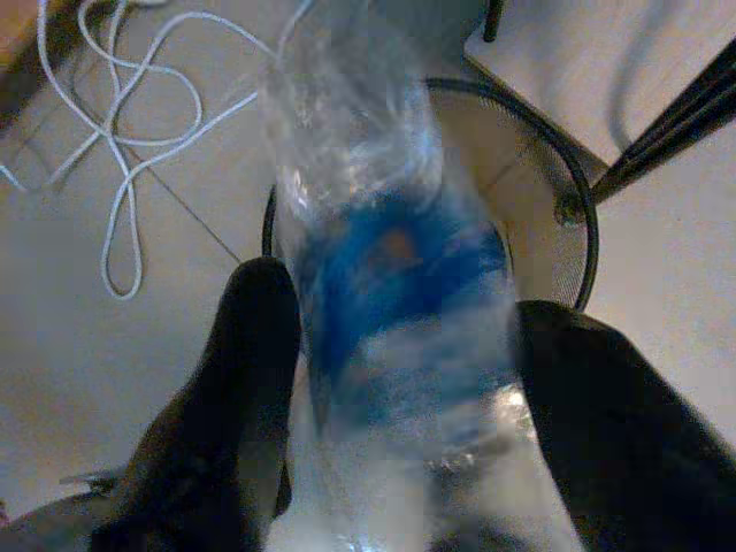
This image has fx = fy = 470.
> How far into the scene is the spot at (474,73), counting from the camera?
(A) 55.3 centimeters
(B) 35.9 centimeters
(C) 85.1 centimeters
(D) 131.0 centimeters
A
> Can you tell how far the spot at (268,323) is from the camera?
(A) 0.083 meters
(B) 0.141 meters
A
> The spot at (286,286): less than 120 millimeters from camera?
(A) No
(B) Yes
B
